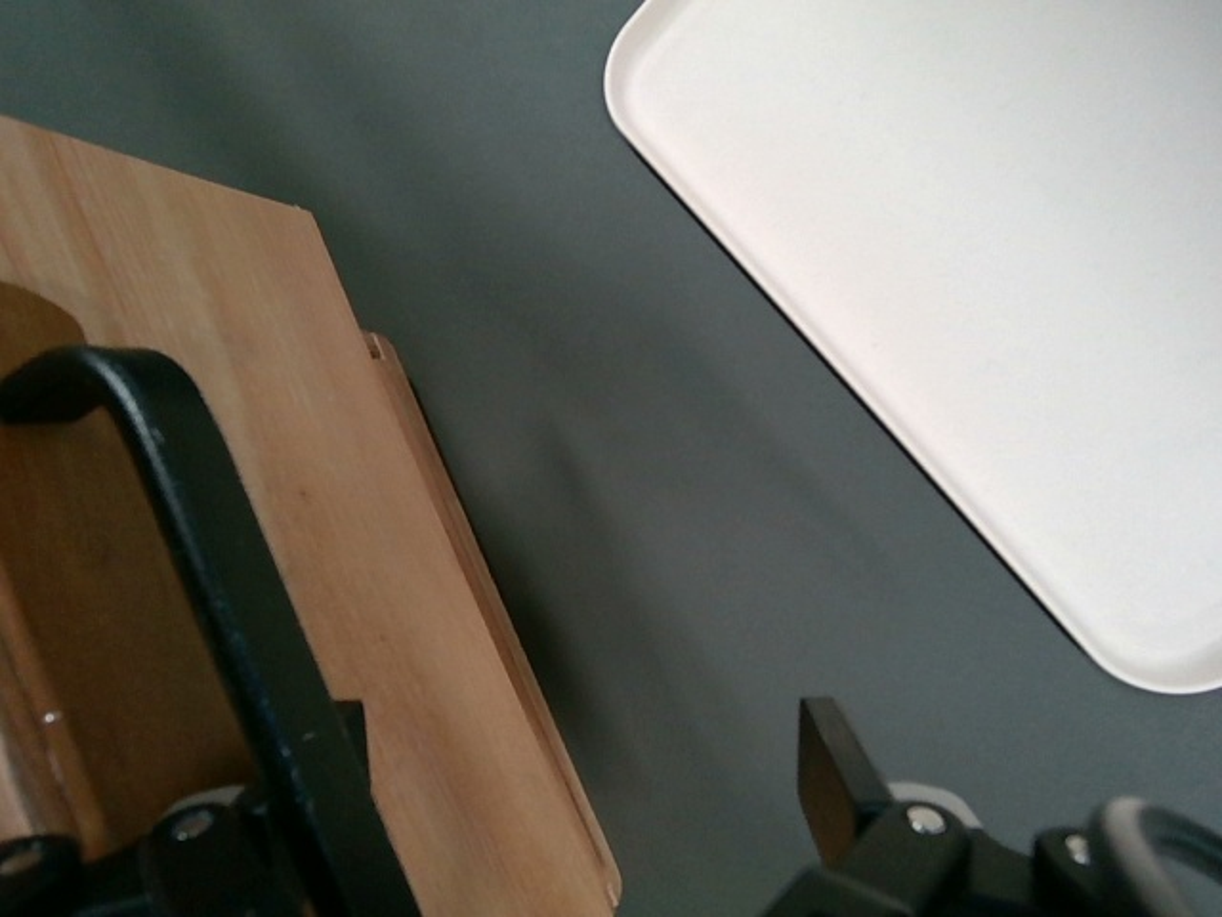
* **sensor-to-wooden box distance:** 12.2 centimeters.
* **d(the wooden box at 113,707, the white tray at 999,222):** 34.3 centimeters.
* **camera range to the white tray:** 31.2 centimeters.
